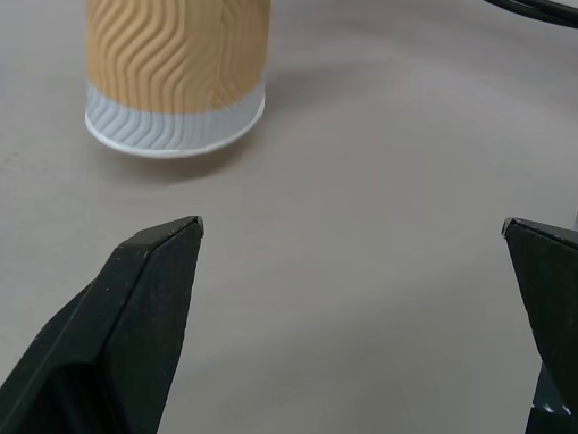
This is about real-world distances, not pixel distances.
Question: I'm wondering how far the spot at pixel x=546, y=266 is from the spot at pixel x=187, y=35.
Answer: The distance is about 125 mm.

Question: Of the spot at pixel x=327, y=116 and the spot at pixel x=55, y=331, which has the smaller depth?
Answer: The spot at pixel x=55, y=331.

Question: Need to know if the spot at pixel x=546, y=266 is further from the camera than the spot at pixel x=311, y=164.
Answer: nope

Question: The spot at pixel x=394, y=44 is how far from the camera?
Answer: Estimated at 270 mm.

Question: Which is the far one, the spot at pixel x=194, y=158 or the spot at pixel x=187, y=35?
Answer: That would be the spot at pixel x=194, y=158.

